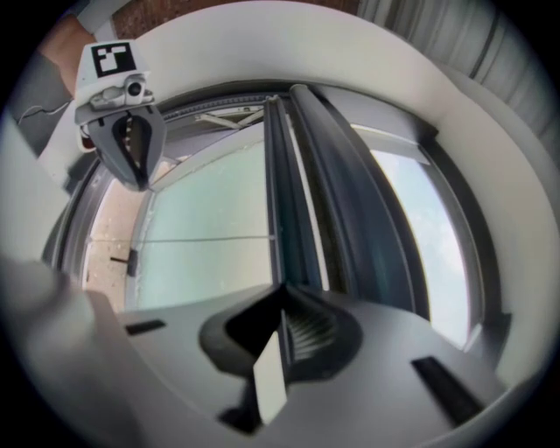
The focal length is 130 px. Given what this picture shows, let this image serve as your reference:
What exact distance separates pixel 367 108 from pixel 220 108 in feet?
1.608

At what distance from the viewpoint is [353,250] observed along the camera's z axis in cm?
11.7

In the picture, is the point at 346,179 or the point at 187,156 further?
the point at 187,156

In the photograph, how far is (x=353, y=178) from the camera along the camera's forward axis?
134 mm

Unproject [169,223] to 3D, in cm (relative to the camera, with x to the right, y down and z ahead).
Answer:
(-42.9, 1.6, 40.5)

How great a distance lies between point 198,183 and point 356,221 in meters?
0.511

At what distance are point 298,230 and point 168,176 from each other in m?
0.665

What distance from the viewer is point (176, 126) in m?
0.310

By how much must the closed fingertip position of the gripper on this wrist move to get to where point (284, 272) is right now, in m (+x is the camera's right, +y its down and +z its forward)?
(0.008, -0.002, 0.013)

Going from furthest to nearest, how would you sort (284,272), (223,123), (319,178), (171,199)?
(171,199) > (223,123) > (319,178) > (284,272)

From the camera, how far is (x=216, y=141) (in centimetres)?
38.5

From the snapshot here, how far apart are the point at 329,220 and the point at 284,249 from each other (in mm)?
55

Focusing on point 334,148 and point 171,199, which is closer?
point 334,148

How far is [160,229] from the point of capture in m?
0.413

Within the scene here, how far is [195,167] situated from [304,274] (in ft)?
1.891

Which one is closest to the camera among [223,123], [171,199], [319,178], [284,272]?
[284,272]

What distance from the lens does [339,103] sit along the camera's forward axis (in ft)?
1.097

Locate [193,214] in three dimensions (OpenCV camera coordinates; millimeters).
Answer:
(-285, -14, 372)

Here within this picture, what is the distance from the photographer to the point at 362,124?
40.2cm

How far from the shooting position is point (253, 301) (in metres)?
0.074

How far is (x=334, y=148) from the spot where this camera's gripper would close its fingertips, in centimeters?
16.5

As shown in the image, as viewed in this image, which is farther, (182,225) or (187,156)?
(187,156)

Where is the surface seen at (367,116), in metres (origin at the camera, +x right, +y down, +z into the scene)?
(0.314, -0.385, 0.369)

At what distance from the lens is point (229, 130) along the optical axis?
377 millimetres

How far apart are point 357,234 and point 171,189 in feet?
2.352

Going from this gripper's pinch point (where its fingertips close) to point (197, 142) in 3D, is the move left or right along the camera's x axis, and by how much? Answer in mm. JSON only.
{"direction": "left", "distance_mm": 328}
